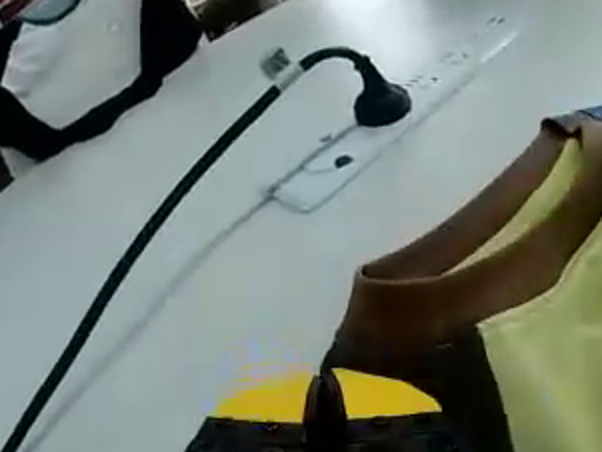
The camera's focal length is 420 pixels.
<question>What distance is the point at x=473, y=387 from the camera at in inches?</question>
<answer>4.0 in.</answer>
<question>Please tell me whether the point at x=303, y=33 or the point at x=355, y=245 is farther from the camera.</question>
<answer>The point at x=303, y=33.</answer>
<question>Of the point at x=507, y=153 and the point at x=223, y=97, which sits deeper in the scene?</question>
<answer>The point at x=223, y=97.</answer>
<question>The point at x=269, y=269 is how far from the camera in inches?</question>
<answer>7.7 in.</answer>
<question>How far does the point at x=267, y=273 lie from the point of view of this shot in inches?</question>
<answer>7.6 in.</answer>
